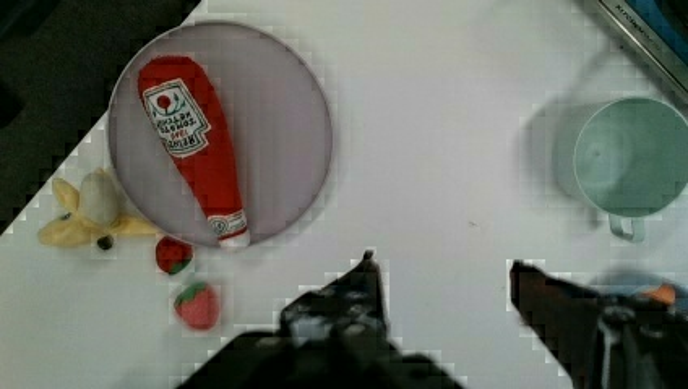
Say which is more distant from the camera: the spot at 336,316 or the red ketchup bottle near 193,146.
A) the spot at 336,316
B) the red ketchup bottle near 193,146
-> B) the red ketchup bottle near 193,146
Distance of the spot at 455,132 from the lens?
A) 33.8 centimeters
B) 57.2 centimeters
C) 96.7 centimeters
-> B) 57.2 centimeters
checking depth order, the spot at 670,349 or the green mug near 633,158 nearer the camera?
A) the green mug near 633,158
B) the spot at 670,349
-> B) the spot at 670,349
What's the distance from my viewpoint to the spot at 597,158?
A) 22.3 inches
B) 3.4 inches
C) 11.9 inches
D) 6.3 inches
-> A) 22.3 inches
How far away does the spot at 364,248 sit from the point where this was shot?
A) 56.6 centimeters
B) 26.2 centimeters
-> A) 56.6 centimeters
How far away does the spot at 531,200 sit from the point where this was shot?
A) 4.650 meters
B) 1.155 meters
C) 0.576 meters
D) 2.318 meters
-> C) 0.576 meters
